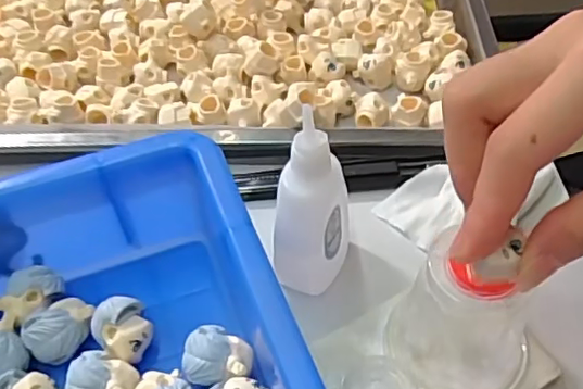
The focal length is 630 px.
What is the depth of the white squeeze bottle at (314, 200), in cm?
26.9
